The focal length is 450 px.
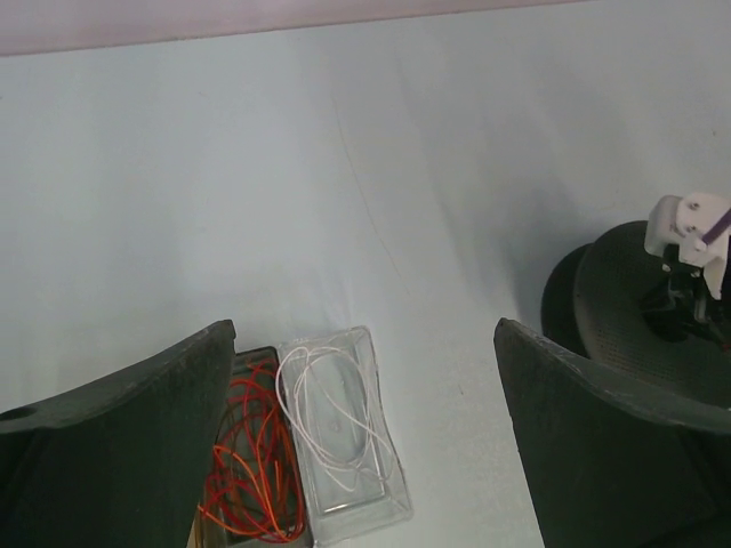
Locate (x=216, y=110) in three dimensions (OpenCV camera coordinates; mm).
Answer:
(-172, -188, 499)

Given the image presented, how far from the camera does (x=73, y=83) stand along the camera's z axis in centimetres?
48.1

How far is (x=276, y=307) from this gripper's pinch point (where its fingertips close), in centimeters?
31.2

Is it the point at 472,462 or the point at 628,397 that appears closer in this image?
the point at 628,397

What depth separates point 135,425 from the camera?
0.284 feet

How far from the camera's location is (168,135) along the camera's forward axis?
0.48 metres

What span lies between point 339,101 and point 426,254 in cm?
21.1

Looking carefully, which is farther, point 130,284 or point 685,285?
point 130,284

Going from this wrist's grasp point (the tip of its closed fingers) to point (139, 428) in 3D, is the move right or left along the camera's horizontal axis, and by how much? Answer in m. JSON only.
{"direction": "left", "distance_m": 0.044}

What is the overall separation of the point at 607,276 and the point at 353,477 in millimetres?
312

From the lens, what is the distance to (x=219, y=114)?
1.633 feet

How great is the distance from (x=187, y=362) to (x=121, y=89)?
0.50 meters

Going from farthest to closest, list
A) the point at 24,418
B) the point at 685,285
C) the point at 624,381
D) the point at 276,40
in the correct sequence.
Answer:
1. the point at 276,40
2. the point at 685,285
3. the point at 624,381
4. the point at 24,418

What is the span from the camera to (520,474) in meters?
0.44

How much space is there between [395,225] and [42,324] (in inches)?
14.06

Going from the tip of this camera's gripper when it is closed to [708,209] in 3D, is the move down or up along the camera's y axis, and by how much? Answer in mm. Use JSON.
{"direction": "up", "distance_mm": 67}

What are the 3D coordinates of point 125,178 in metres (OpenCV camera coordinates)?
(-0.254, -0.103, 0.460)

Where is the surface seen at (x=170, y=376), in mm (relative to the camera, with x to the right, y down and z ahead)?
(-45, 23, 101)

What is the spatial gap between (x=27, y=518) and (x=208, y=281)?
39.9cm

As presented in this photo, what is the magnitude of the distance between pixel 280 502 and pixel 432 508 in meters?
0.15

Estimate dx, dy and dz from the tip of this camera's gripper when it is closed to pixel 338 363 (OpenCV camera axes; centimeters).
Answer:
(-2.8, 6.7, 29.2)

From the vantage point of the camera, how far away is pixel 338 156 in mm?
505

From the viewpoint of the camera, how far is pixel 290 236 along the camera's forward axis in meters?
0.47

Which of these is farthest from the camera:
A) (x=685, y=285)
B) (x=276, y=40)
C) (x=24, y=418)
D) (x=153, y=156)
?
(x=276, y=40)

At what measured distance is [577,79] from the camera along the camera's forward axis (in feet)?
1.95

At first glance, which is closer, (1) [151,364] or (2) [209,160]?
(1) [151,364]

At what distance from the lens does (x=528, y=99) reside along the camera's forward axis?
22.46 inches
